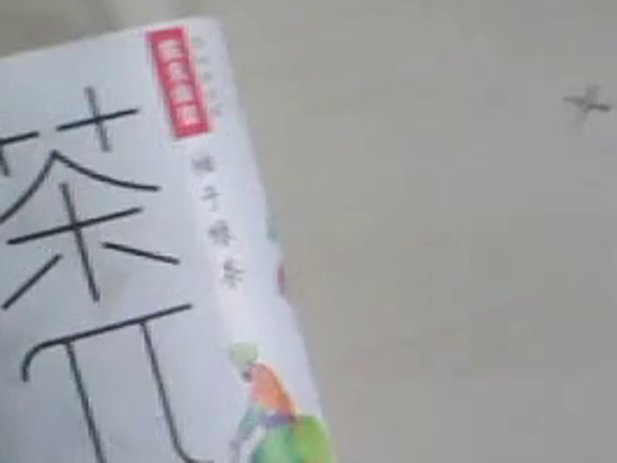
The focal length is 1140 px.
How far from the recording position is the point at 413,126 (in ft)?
0.80

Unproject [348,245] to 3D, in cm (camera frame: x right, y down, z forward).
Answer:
(0.8, 0.3, 24.3)

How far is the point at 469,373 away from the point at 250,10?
3.55 inches

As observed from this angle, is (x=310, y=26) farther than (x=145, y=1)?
Yes

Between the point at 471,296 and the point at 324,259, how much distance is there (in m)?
0.03

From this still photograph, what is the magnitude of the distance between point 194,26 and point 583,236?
112mm

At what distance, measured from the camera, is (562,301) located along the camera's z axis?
25.3cm

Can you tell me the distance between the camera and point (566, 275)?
253 mm

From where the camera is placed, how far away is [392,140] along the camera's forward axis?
0.799 ft

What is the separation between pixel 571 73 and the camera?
0.25 meters

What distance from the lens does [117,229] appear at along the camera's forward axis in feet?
0.56

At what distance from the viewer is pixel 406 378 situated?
24.7 centimetres

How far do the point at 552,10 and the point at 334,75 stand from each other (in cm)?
5.0

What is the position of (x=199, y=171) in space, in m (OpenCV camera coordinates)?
(-0.017, -0.009, 0.176)

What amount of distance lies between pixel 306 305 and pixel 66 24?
92 millimetres

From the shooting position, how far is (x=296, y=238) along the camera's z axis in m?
0.24

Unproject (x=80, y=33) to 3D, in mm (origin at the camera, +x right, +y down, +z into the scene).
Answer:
(-34, -29, 170)

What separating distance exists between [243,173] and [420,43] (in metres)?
0.08

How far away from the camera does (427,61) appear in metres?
0.24
